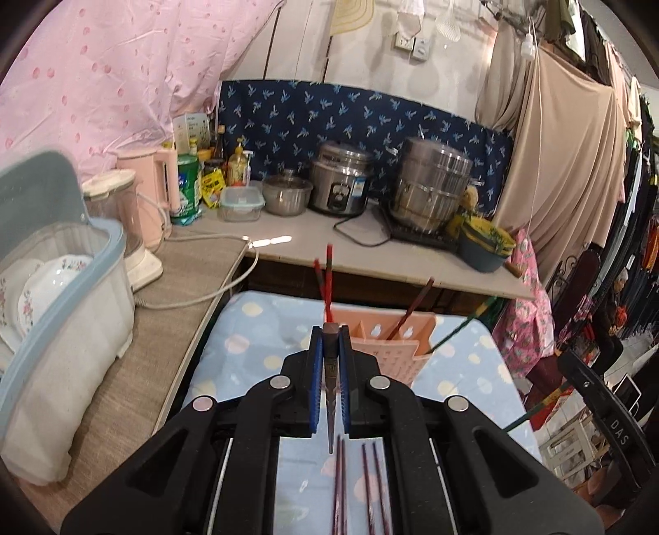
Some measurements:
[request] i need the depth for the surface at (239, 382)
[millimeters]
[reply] 382 millimeters
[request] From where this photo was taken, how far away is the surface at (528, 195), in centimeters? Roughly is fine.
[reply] 95 centimeters
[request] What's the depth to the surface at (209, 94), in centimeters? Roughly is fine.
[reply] 81 centimeters
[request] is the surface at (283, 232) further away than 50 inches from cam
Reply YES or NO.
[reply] NO
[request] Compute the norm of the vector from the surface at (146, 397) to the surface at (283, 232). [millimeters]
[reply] 617 millimeters
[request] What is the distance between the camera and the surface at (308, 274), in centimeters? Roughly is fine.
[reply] 84 centimeters
